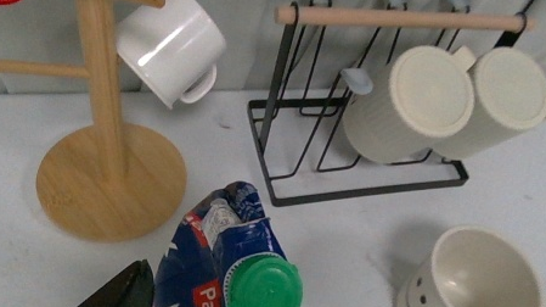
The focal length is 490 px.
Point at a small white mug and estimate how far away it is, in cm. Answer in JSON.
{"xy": [418, 101], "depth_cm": 37.3}
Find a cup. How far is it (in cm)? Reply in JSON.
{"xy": [473, 299], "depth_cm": 43.9}
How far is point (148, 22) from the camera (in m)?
0.343
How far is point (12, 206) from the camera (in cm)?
41.3
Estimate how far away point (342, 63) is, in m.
0.530
